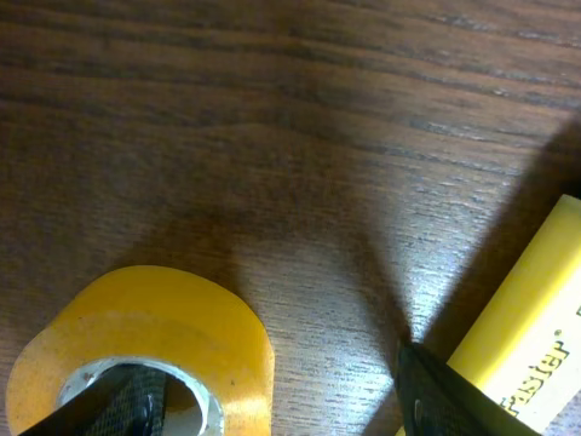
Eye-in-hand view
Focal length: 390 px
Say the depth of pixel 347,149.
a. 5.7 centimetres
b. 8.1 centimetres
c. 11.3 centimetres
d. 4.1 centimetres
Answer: b
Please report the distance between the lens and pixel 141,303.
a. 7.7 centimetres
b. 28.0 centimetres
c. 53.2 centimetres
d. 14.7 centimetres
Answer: a
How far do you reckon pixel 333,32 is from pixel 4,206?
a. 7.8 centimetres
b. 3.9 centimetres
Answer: a
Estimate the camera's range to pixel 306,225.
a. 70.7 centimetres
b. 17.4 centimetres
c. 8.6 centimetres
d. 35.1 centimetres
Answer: c
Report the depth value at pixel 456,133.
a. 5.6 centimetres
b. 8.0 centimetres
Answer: b
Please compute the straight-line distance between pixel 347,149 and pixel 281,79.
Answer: 1.9 centimetres
